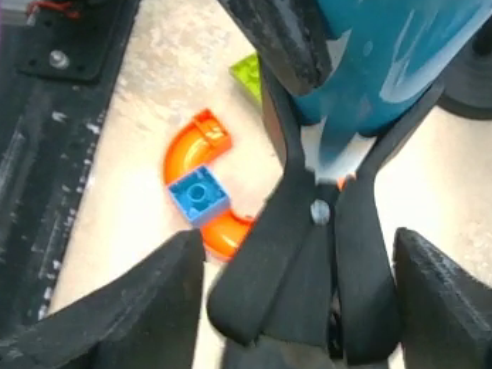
Q: For the blue brick, is its width over 0.08 m? Yes or no?
A: no
